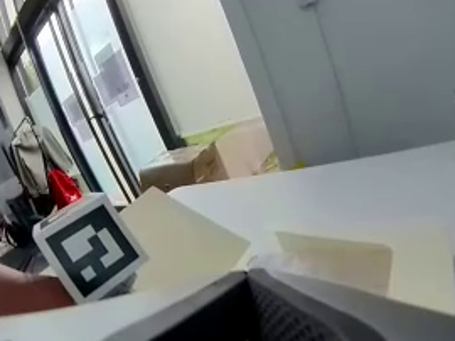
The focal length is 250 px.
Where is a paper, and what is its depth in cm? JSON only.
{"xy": [187, 247], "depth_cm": 40.1}
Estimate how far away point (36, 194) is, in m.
2.180
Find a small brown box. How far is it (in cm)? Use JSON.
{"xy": [187, 166], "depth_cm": 134.6}
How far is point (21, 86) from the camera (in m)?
2.645
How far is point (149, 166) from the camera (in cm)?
150.1
